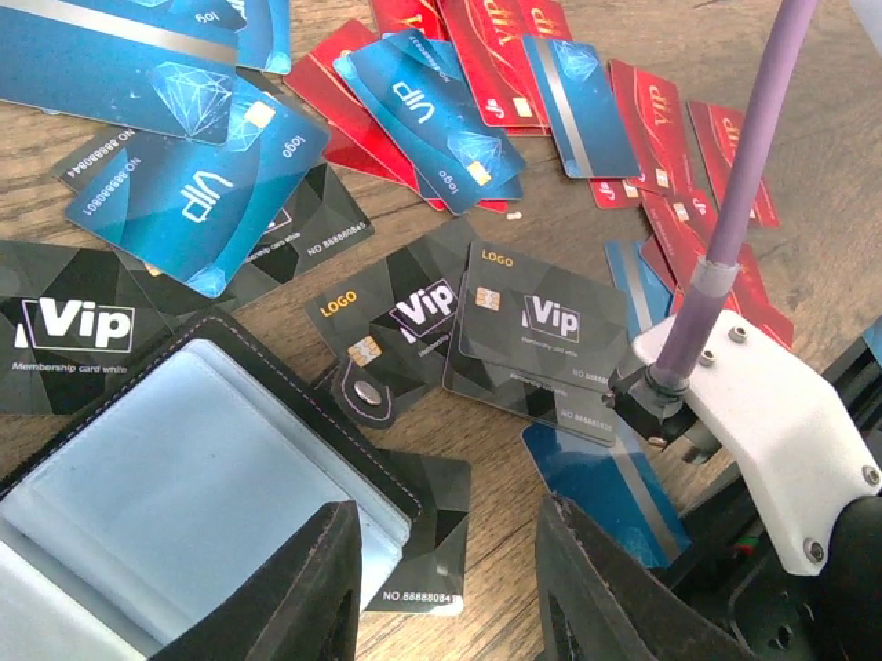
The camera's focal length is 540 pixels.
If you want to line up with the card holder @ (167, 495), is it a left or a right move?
left
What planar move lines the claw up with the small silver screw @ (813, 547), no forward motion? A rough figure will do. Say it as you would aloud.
ninety-one millimetres right / thirty-two millimetres down
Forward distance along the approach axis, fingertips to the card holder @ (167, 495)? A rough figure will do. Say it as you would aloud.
forty-seven millimetres
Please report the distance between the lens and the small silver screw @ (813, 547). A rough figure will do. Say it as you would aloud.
one hundred thirty-two millimetres
